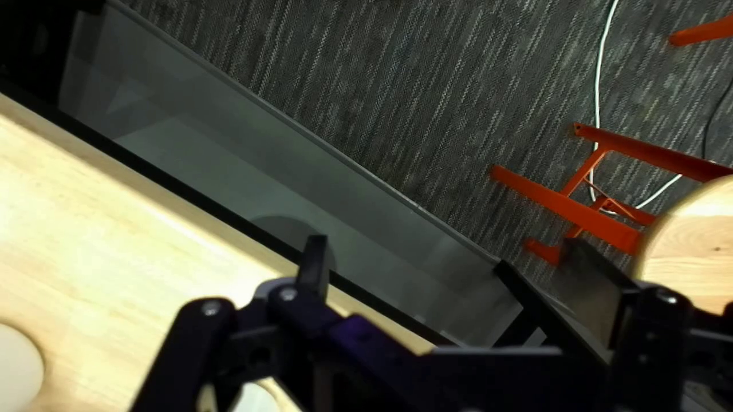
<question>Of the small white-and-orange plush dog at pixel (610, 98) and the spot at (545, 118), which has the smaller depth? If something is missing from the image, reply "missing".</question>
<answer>missing</answer>
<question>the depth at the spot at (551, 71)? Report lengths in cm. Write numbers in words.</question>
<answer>One hundred nineteen centimetres.</answer>
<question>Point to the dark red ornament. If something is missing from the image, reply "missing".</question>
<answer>missing</answer>
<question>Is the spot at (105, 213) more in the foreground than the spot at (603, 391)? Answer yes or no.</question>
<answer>No.</answer>
